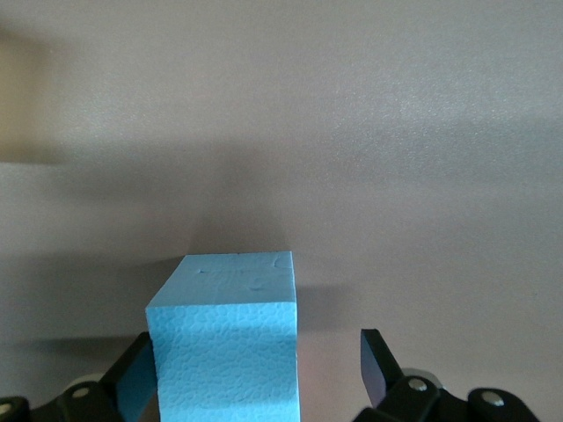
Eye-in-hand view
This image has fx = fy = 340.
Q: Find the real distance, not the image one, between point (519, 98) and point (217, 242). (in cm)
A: Best guess: 17.7 cm.
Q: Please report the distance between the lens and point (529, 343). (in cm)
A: Point (529, 343) sits about 20.4 cm away.
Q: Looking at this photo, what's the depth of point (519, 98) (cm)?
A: Somewhere near 17.5 cm.
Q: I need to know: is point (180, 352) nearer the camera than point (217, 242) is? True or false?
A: true
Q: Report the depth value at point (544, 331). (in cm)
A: The depth is 20.3 cm.
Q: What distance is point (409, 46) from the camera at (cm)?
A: The camera is 17.0 cm from point (409, 46).
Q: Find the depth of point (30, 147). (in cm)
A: About 17.7 cm.
